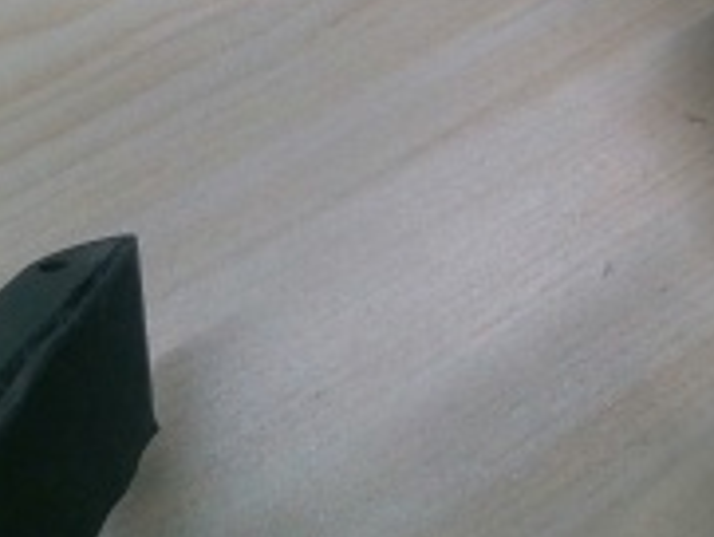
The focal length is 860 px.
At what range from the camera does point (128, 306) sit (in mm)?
88

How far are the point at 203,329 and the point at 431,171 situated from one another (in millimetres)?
41

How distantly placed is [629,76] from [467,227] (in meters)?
0.040

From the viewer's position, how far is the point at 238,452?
0.112 meters

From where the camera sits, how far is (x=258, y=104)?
0.435 ft

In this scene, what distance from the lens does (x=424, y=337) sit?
119 millimetres

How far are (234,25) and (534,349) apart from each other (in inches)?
2.76

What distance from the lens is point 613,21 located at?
0.142 metres

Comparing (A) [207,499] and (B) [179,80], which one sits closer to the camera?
(A) [207,499]

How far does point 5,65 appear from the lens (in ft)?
0.437

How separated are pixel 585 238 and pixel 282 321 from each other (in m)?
0.046

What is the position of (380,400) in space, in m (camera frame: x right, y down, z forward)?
(0.003, 0.018, 0.116)

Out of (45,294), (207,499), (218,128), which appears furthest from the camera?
(218,128)

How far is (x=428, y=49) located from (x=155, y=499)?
80 millimetres

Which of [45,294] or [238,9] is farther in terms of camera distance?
[238,9]

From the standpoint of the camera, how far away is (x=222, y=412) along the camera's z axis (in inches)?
4.50

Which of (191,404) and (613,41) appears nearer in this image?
(191,404)

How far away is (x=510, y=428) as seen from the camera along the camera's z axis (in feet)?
0.378

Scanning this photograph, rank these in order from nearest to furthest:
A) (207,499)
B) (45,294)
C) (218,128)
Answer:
(45,294) < (207,499) < (218,128)

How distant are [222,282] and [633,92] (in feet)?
0.237

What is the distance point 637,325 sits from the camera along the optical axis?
0.121 metres

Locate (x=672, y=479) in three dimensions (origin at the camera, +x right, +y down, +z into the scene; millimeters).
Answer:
(42, 28, 113)

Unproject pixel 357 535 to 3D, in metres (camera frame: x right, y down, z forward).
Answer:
(0.000, 0.033, 0.109)
